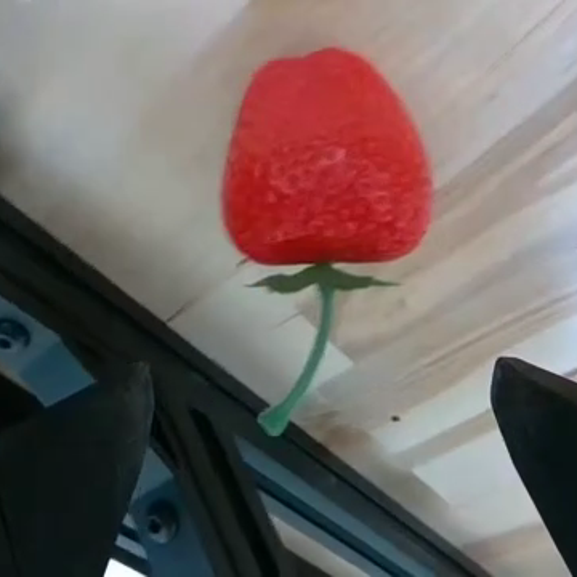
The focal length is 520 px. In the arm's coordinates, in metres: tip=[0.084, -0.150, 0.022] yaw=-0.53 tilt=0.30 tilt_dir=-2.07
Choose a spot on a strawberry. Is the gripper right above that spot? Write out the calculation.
Strawberry: pixel (326, 157)
Where the gripper would land: (310, 286)
Gap right in the image ≈ -0.001 m
Gap up in the image ≈ 0.049 m
Image right, in the arm's axes = (cos(yaw), sin(yaw)) = (cos(-0.53), sin(-0.53)) = (0.863, -0.506)
Image up, in the arm's axes = (-sin(yaw), cos(yaw)) = (0.506, 0.863)
Move = gap right * image right + gap up * image up = -0.001 * (0.863, -0.506) + 0.049 * (0.506, 0.863) = (0.024, 0.043) m
Goal = tip + move = (0.084, -0.150) + (0.024, 0.043) = (0.108, -0.107) m
Length of the move = sqrt(0.024^2 + 0.043^2) = 0.049 m
Lined up (within 0.02 m)? 0.049 >= 0.02, so no
